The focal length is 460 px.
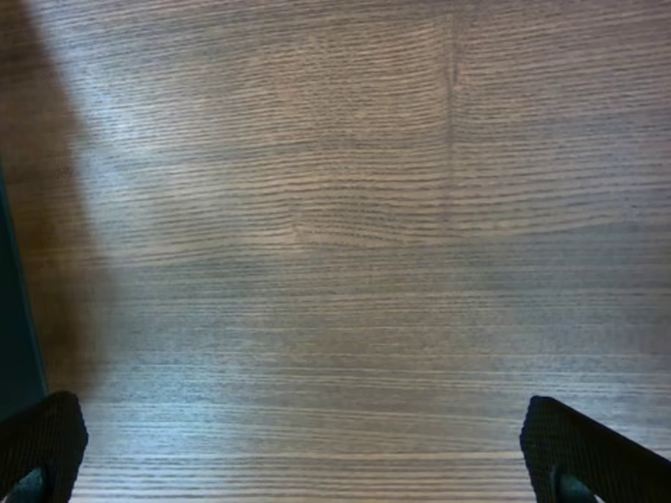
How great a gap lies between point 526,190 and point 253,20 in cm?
14.9

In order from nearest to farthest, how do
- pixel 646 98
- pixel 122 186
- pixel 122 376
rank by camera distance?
pixel 646 98 < pixel 122 186 < pixel 122 376

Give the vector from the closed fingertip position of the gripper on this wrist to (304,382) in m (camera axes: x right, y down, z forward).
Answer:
(-0.011, 0.037, 0.154)

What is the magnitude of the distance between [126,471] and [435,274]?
22.2cm

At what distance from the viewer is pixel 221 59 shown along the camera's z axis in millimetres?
211

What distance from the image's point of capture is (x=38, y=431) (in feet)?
0.246

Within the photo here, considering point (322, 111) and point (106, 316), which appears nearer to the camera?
point (322, 111)

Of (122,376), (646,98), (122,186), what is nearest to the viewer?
(646,98)

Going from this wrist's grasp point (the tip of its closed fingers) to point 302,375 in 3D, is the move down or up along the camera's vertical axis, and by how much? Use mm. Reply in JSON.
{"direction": "down", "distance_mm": 33}

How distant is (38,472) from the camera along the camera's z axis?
76 mm

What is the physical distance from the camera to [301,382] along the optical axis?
24.8 centimetres

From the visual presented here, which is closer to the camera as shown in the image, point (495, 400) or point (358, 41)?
point (358, 41)

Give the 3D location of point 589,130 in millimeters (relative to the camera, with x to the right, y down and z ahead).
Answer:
(113, -54, 209)

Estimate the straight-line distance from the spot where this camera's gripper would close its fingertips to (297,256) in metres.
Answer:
0.141

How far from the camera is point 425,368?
0.792ft

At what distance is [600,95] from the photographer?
8.10 inches

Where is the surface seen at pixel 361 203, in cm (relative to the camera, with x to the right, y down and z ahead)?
(1.2, -2.4, 22.4)

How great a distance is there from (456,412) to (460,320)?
5.3cm

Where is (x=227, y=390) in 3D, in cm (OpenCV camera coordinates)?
(-6.1, 7.9, 25.3)

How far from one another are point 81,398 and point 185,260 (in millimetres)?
113

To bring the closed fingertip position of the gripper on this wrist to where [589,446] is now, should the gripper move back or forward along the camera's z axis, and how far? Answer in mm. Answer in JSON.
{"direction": "back", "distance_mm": 18}

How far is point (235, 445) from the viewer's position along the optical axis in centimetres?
26.1

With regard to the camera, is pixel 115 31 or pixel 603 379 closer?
pixel 115 31

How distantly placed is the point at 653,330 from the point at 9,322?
331 mm

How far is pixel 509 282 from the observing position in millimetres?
228

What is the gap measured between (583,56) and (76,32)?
236 mm

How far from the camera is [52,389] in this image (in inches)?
10.26
